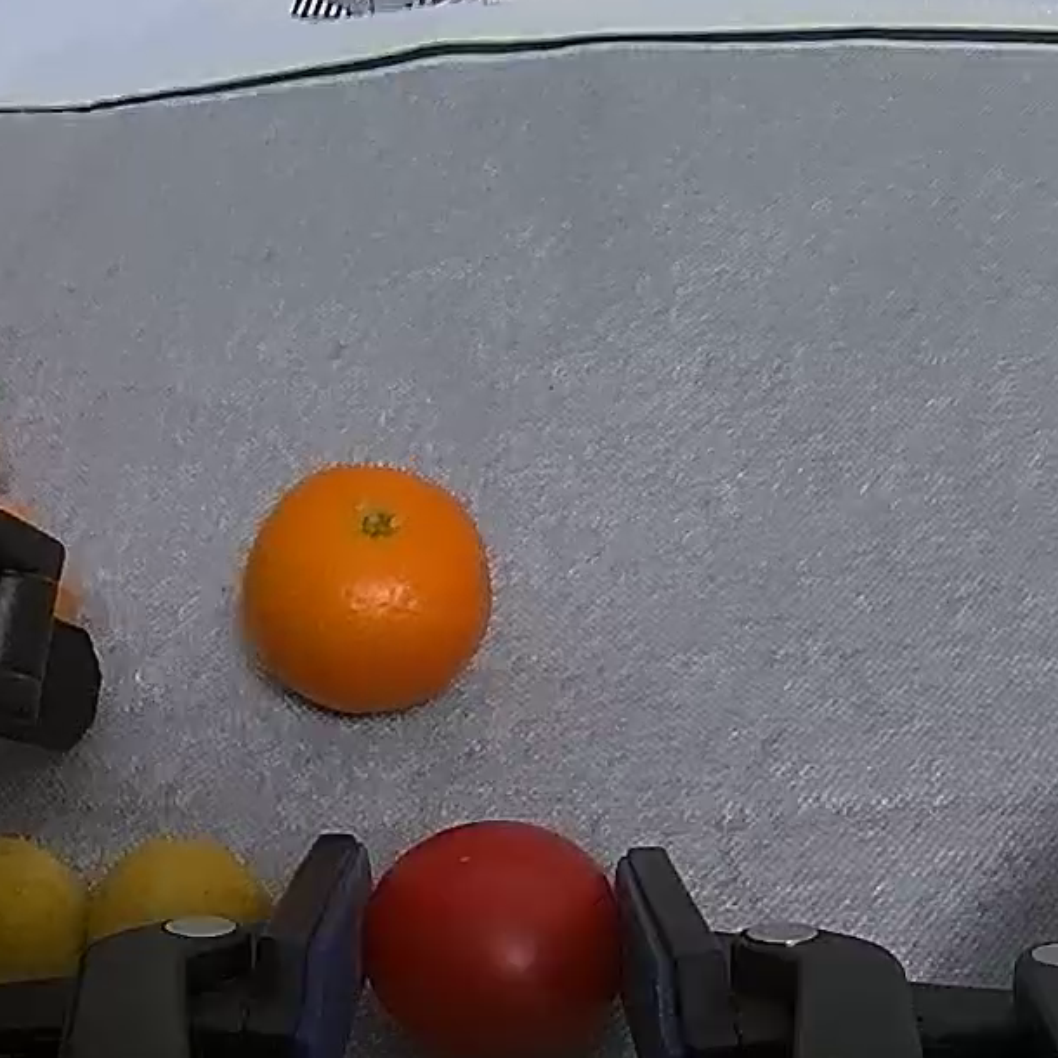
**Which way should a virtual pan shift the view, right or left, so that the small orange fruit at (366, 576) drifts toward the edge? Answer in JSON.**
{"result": "right"}

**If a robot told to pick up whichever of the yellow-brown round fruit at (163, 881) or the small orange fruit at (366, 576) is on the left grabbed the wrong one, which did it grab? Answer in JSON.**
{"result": "the small orange fruit"}

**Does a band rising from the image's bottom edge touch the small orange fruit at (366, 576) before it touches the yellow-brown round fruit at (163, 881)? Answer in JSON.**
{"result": "no"}

